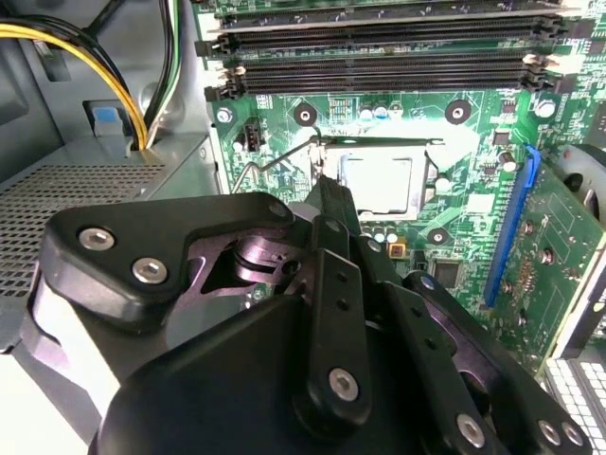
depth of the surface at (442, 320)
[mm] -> 110 mm
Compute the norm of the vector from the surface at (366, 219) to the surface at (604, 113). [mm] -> 122 mm
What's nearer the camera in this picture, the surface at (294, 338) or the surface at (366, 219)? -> the surface at (294, 338)
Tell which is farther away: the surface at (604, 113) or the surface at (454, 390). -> the surface at (604, 113)
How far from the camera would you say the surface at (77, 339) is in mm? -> 68 mm
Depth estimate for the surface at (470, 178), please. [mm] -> 200 mm
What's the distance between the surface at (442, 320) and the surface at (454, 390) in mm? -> 39 mm
